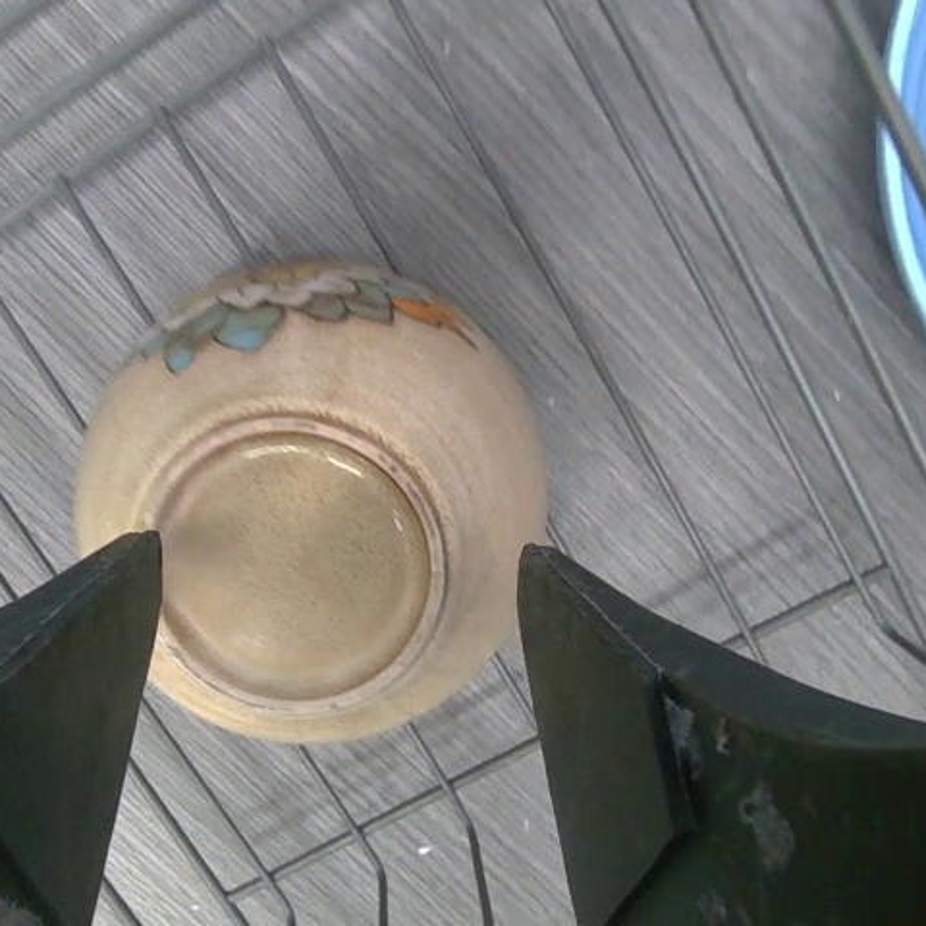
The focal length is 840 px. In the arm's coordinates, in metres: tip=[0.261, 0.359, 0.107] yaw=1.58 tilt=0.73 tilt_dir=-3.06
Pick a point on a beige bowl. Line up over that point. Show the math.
Beige bowl: pixel (313, 438)
Where the gripper would land: (334, 555)
Gap right in the image ≈ -0.004 m
Gap up in the image ≈ 0.021 m
Image right, in the arm's axes = (cos(yaw), sin(yaw)) = (cos(1.58), sin(1.58)) = (-0.009, 1.000)
Image up, in the arm's axes = (-sin(yaw), cos(yaw)) = (-1.000, -0.009)
Move = gap right × image right + gap up × image up = -0.004 × (-0.009, 1.000) + 0.021 × (-1.000, -0.009) = (-0.021, -0.004) m
New position = tip + move = (0.261, 0.359) + (-0.021, -0.004) = (0.240, 0.355) m
Distance to move = √((-0.021)² + (-0.004)²) = 0.021 m
Lined up before moving (within 0.02 m)? 0.021 ≥ 0.02, so no
